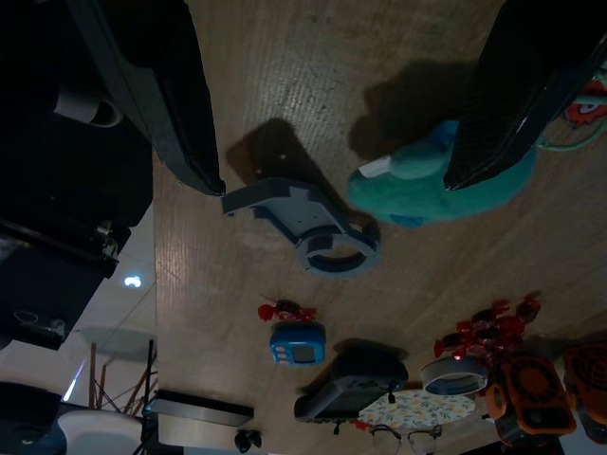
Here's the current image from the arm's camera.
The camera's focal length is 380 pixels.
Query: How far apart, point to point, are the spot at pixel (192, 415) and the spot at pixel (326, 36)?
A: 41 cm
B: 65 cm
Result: B: 65 cm
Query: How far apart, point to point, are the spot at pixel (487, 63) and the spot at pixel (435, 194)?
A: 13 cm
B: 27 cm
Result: A: 13 cm
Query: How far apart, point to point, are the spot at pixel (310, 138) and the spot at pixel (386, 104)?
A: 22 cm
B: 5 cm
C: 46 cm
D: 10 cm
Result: B: 5 cm
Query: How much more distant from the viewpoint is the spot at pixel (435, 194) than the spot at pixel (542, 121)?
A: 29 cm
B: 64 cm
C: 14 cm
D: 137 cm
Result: C: 14 cm
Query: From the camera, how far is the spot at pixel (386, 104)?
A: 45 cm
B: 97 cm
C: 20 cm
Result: C: 20 cm
